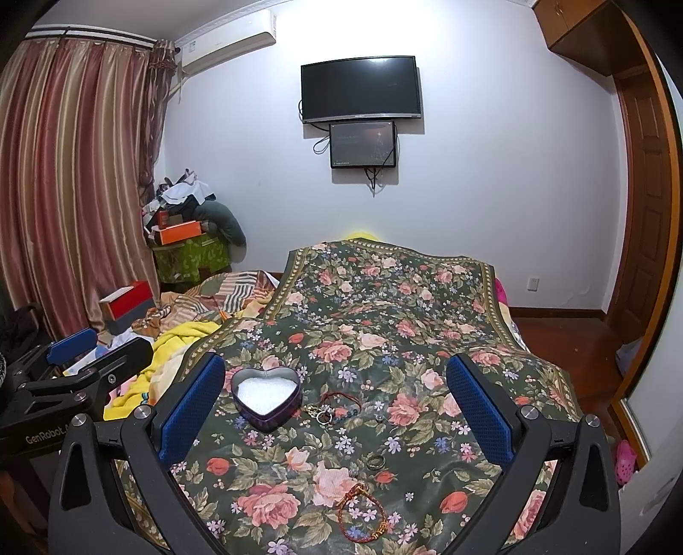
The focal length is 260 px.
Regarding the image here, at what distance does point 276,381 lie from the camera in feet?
1.18

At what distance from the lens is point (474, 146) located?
1.28 metres

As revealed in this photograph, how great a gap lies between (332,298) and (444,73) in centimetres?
155.4

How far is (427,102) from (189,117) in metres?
1.82

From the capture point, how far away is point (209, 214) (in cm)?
159.7

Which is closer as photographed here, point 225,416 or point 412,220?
point 225,416

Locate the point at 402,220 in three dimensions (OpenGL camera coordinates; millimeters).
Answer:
(434, 391, -1584)

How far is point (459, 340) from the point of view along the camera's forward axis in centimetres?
60.8

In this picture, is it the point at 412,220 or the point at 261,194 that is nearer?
the point at 412,220

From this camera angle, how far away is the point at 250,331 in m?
0.51

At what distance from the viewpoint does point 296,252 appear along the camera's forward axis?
921 millimetres

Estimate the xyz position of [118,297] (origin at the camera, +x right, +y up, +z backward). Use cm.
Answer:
(-101.4, -7.2, -94.3)

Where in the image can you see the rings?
(321, 414)

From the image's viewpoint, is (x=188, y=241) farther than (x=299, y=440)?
Yes

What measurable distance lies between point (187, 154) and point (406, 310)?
209.4cm

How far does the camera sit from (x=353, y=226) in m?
1.68

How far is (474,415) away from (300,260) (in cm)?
84.1

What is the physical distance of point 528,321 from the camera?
1519mm
